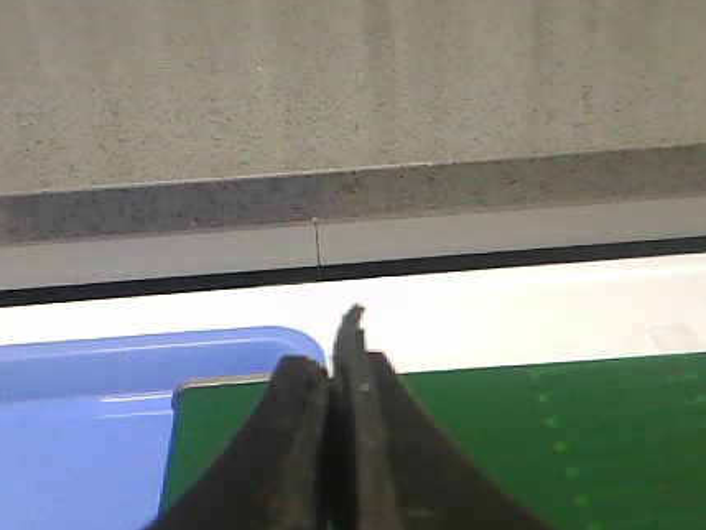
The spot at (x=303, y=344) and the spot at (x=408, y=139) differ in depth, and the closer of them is the spot at (x=303, y=344).
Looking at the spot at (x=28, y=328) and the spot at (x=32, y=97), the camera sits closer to the spot at (x=28, y=328).
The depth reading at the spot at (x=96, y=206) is 555 millimetres.
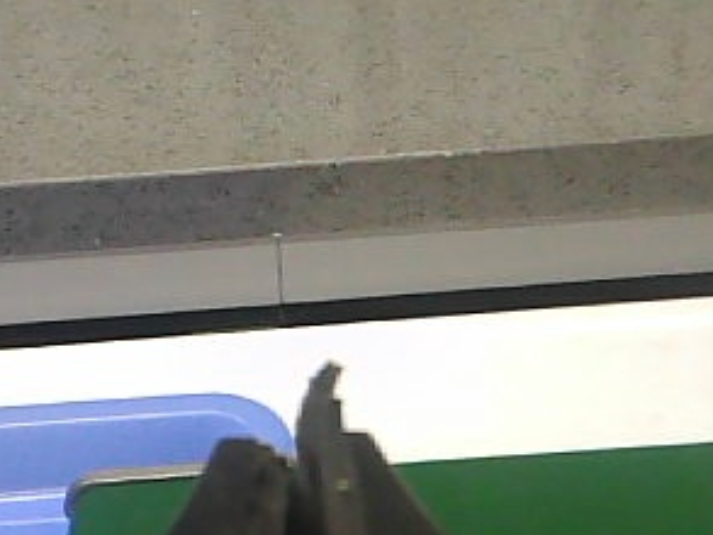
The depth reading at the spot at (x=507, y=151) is 560 millimetres.
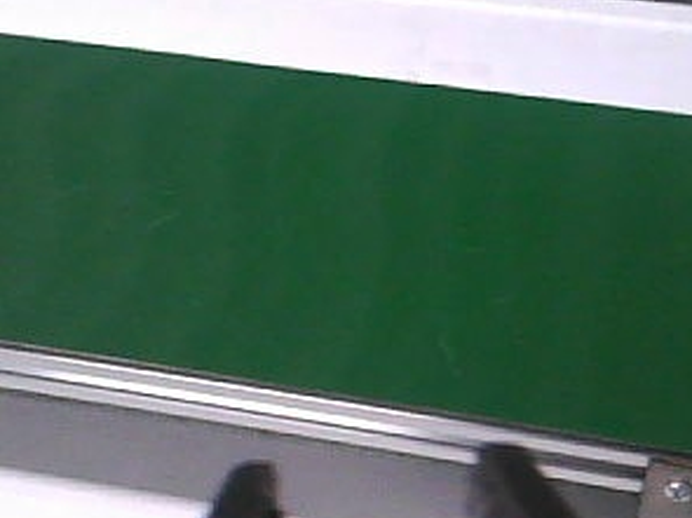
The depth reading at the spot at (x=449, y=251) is 378 millimetres.
